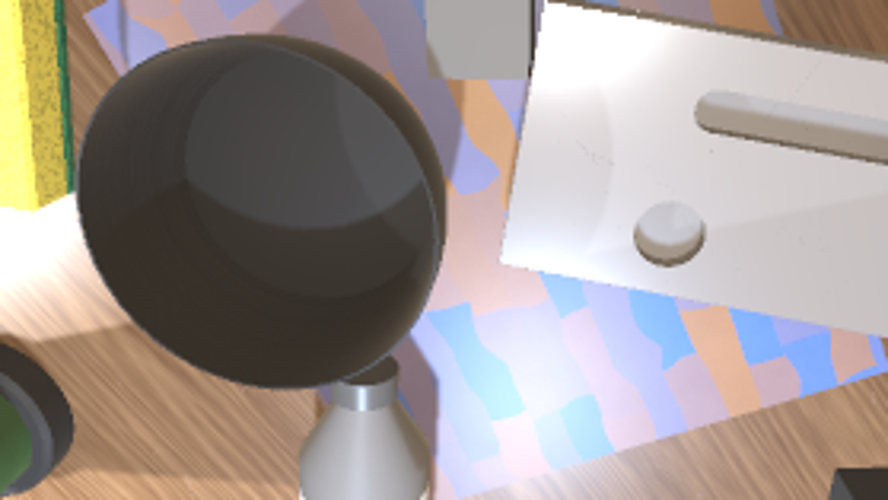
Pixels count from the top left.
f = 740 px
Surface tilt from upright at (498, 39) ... 90 degrees
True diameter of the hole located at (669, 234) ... 2.8 centimetres
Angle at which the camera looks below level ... 65 degrees
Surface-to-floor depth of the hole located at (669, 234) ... 0.8 centimetres
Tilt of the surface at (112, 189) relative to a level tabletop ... 85 degrees
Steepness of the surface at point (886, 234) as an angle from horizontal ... 0 degrees
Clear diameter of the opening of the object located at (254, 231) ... 13.6 centimetres
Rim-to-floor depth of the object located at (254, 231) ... 6.0 centimetres
